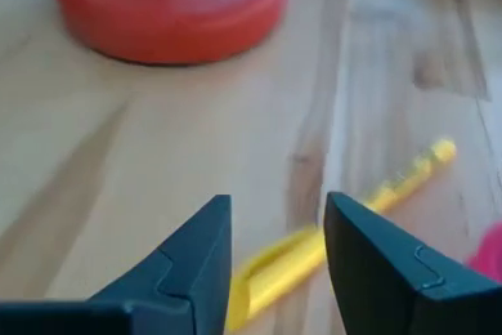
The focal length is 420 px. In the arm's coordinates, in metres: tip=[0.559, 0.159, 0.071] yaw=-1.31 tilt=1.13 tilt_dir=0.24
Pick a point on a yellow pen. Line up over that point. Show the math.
Yellow pen: pixel (296, 263)
Where the gripper would land: (257, 305)
Gap right in the picture ≈ 0.016 m
Gap up in the picture ≈ 0.016 m
Picture right, in the arm's axes = (cos(yaw), sin(yaw)) = (cos(-1.31), sin(-1.31)) = (0.258, -0.966)
Picture up, in the arm's axes = (-sin(yaw), cos(yaw)) = (0.966, 0.258)
Move = gap right × picture right + gap up × picture up = 0.016 × (0.258, -0.966) + 0.016 × (0.966, 0.258) = (0.020, -0.011) m
New position = tip + move = (0.559, 0.159) + (0.020, -0.011) = (0.579, 0.148) m
Length of the move = √(0.020² + (-0.011)²) = 0.023 m
Lined up already (within 0.02 m)? 0.023 ≥ 0.02, so no
